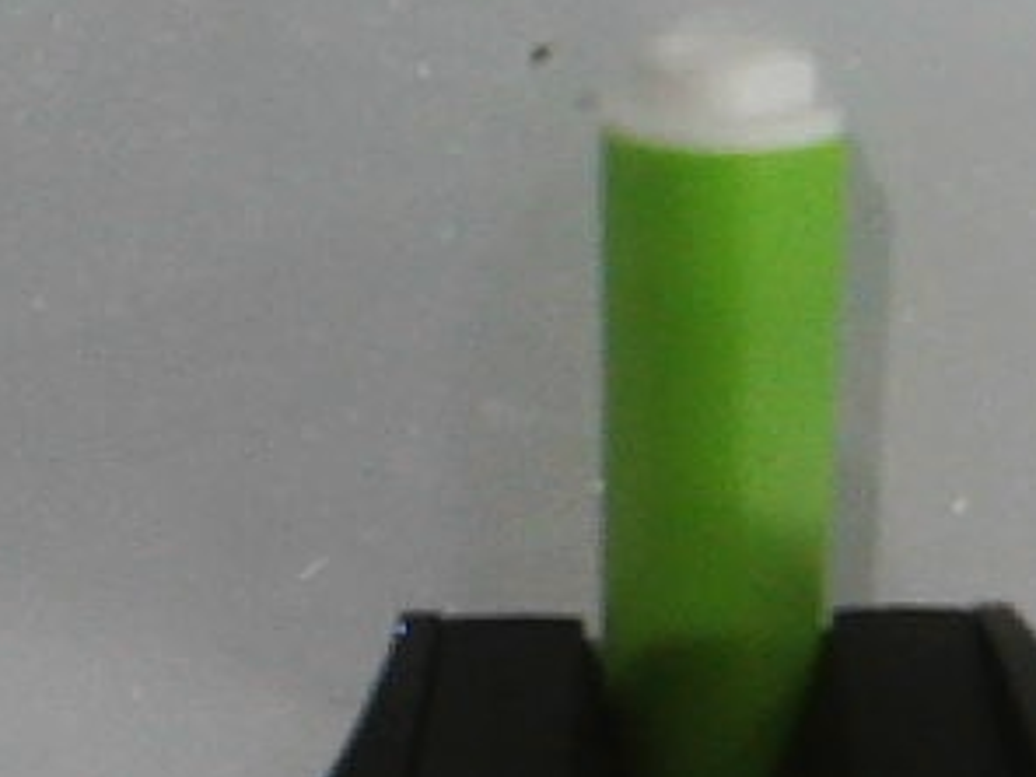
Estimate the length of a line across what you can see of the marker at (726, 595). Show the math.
True size ≈ 1.4 cm
Edges: (607, 595), (824, 595)
Apparent size = 824 - 607 = 217 px
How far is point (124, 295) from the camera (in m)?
0.122
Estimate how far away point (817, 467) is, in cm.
10.6
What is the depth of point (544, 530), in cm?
12.4
